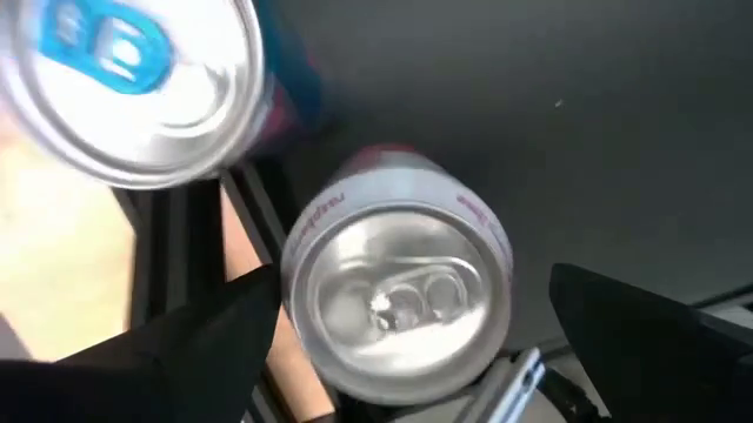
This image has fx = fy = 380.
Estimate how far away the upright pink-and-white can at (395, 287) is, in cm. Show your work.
Physical size ≈ 5.9 cm
Edge pixels: (318, 370), (479, 199)
Size in pixels = √((479 − 318)² + (370 − 199)²) = 235 px
Depth = focal length × physical size / size in pixels = 380 × 5.9 / 235 = 9.5 cm
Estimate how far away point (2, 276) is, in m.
0.23
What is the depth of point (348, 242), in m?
0.09
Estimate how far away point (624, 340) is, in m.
0.08
